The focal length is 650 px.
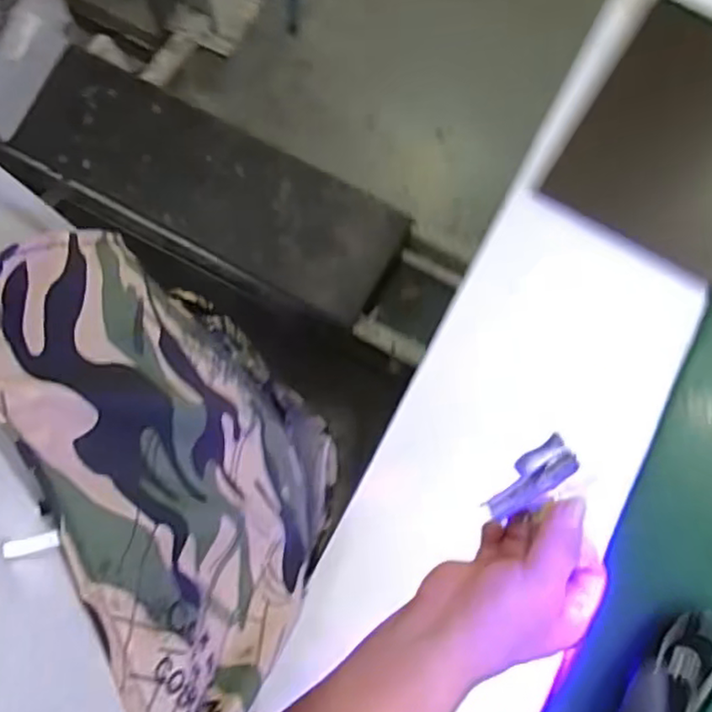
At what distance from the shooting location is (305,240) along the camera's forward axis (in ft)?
3.945

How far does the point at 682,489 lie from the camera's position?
3.573ft

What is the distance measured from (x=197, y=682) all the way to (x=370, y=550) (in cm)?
42.3

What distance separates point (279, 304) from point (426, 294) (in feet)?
0.967

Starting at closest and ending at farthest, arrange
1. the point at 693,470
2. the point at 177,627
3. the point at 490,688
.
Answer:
the point at 177,627 < the point at 490,688 < the point at 693,470

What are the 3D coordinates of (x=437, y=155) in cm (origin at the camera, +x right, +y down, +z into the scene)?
(22.7, -56.0, 179.3)

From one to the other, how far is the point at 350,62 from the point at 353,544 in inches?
59.71

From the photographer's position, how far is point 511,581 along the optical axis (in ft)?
1.257

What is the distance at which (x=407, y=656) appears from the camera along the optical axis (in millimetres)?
379

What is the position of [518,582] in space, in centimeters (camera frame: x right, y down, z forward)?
(9.4, 13.0, 38.2)

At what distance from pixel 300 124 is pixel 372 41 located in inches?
12.54

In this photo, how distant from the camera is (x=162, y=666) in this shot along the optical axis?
0.756ft

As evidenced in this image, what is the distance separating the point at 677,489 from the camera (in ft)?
3.580

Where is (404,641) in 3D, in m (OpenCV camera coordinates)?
(0.028, 0.164, 0.385)

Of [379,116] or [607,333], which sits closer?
[607,333]

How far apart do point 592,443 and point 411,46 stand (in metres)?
1.463

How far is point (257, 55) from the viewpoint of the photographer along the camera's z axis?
69.78 inches

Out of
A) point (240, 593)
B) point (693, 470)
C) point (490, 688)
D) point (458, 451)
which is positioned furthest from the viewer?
point (693, 470)

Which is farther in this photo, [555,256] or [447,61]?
[447,61]

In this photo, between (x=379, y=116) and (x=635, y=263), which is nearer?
(x=635, y=263)

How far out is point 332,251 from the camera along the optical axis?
3.911 feet

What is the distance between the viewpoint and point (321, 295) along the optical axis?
1.206 metres
